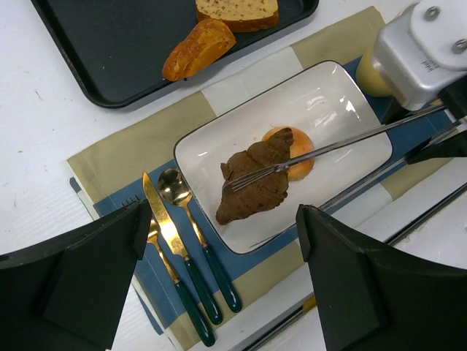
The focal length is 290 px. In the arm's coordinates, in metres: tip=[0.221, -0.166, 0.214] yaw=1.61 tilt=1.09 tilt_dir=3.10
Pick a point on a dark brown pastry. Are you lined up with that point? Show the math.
Dark brown pastry: pixel (266, 193)
Where the gripper would land if lowered vertically: (206, 224)
Error right in the picture ≈ 0.054 m
Error up in the picture ≈ 0.027 m
Picture right, in the arm's axes = (cos(yaw), sin(yaw)) = (cos(1.61), sin(1.61)) = (-0.039, 0.999)
Picture up, in the arm's axes = (-sin(yaw), cos(yaw)) = (-0.999, -0.039)
Move = error right * picture right + error up * picture up = 0.054 * (-0.039, 0.999) + 0.027 * (-0.999, -0.039) = (-0.029, 0.053) m
Goal = tip + move = (0.221, -0.166) + (-0.029, 0.053) = (0.192, -0.113) m
Length of the move = sqrt((-0.029)^2 + 0.053^2) = 0.060 m
Lined up (within 0.02 m)? 0.060 >= 0.02, so no
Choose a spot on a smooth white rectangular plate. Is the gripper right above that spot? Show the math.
Smooth white rectangular plate: pixel (319, 102)
Where the gripper would land if lowered vertically: (206, 224)
Error right in the picture ≈ 0.143 m
Error up in the picture ≈ 0.159 m
Picture right, in the arm's axes = (cos(yaw), sin(yaw)) = (cos(1.61), sin(1.61)) = (-0.039, 0.999)
Picture up, in the arm's axes = (-sin(yaw), cos(yaw)) = (-0.999, -0.039)
Move = error right * picture right + error up * picture up = 0.143 * (-0.039, 0.999) + 0.159 * (-0.999, -0.039) = (-0.164, 0.137) m
Goal = tip + move = (0.221, -0.166) + (-0.164, 0.137) = (0.057, -0.029) m
Length of the move = sqrt((-0.164)^2 + 0.137^2) = 0.214 m
Lined up (within 0.02 m)? 0.214 >= 0.02, so no
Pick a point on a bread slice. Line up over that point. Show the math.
Bread slice: pixel (244, 16)
Where the gripper would land if lowered vertically: (206, 224)
Error right in the picture ≈ 0.041 m
Error up in the picture ≈ 0.267 m
Picture right, in the arm's axes = (cos(yaw), sin(yaw)) = (cos(1.61), sin(1.61)) = (-0.039, 0.999)
Picture up, in the arm's axes = (-sin(yaw), cos(yaw)) = (-0.999, -0.039)
Move = error right * picture right + error up * picture up = 0.041 * (-0.039, 0.999) + 0.267 * (-0.999, -0.039) = (-0.268, 0.031) m
Goal = tip + move = (0.221, -0.166) + (-0.268, 0.031) = (-0.047, -0.135) m
Length of the move = sqrt((-0.268)^2 + 0.031^2) = 0.270 m
Lined up before the move (within 0.02 m)? 0.270 >= 0.02, so no
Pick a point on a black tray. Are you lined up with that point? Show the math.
Black tray: pixel (115, 44)
Where the gripper would land if lowered vertically: (206, 224)
Error right in the picture ≈ -0.121 m
Error up in the picture ≈ 0.226 m
Picture right, in the arm's axes = (cos(yaw), sin(yaw)) = (cos(1.61), sin(1.61)) = (-0.039, 0.999)
Picture up, in the arm's axes = (-sin(yaw), cos(yaw)) = (-0.999, -0.039)
Move = error right * picture right + error up * picture up = -0.121 * (-0.039, 0.999) + 0.226 * (-0.999, -0.039) = (-0.221, -0.130) m
Goal = tip + move = (0.221, -0.166) + (-0.221, -0.130) = (0.000, -0.296) m
Length of the move = sqrt((-0.221)^2 + (-0.130)^2) = 0.256 m
Lined up (within 0.02 m)? 0.256 >= 0.02, so no
